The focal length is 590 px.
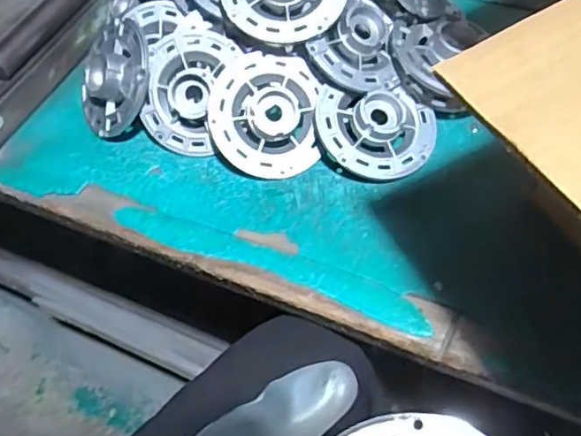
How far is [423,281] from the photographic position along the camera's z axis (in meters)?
0.46

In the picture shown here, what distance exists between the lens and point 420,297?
0.45m

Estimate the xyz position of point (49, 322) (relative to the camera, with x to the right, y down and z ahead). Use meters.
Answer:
(-0.509, 0.220, 1.245)

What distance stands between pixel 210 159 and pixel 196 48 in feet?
0.33

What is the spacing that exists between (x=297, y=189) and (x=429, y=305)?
0.15 metres

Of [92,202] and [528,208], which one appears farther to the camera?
[92,202]

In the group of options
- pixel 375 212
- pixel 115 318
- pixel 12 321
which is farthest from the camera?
pixel 12 321

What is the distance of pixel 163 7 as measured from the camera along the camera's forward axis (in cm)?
57.7

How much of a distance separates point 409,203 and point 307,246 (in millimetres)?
96

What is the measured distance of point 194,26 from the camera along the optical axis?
21.53 inches

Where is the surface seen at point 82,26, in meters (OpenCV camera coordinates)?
(-0.226, -0.208, 0.641)

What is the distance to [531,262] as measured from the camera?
44.6 centimetres

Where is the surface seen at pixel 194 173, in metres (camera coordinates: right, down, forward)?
(-0.088, -0.041, 0.540)

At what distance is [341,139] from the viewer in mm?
510

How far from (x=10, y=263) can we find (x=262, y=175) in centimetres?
74.4

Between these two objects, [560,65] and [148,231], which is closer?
[560,65]

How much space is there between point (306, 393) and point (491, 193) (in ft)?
1.02

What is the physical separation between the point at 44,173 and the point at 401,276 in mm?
346

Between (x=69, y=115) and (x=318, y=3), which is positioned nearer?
(x=318, y=3)

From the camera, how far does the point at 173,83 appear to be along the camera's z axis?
1.735 feet

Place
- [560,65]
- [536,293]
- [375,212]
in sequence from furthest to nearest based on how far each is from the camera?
[375,212] > [536,293] > [560,65]

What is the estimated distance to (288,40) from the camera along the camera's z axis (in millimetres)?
503

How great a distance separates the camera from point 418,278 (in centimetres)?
45.7
